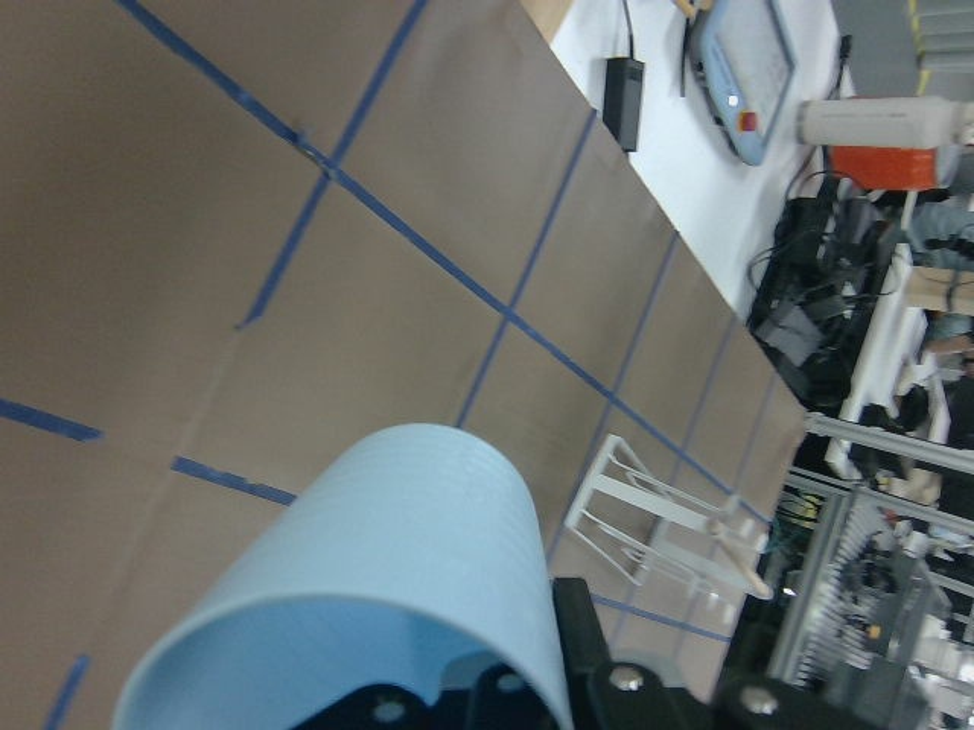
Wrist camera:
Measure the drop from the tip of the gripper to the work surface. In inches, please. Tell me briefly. I'd estimate 14.9in.
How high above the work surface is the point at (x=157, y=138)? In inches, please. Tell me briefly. Its height is 0.0in.
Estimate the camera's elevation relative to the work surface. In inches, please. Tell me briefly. It's 18.3in up.
